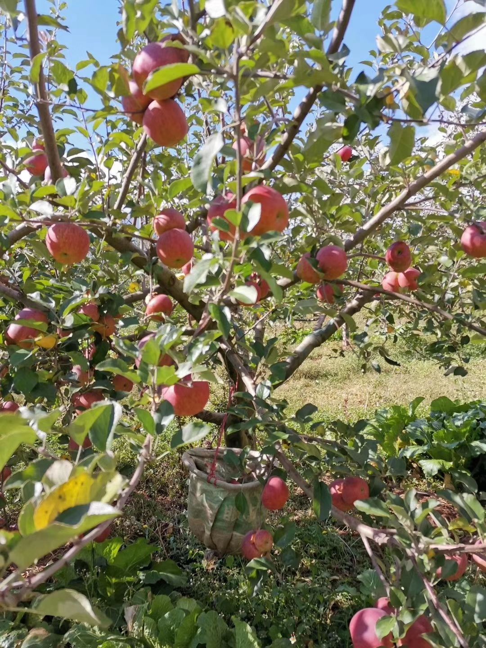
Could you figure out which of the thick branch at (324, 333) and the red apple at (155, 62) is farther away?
the thick branch
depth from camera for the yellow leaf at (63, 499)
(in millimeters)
around 517 mm
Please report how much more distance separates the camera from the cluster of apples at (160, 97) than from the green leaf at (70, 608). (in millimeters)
around 335 mm
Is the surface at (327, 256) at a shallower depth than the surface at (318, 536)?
yes
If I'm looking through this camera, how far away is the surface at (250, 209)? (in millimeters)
around 735 mm
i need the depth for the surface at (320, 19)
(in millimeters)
around 758 mm
